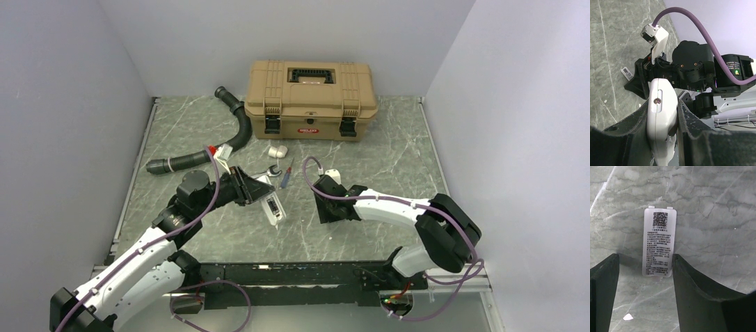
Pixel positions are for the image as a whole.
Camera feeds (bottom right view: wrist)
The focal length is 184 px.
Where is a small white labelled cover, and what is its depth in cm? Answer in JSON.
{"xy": [659, 234], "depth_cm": 14.5}
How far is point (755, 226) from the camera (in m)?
0.14
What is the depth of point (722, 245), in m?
0.15
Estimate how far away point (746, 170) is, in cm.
12.7
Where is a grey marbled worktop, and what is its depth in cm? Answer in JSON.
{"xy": [744, 196], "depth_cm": 13.5}
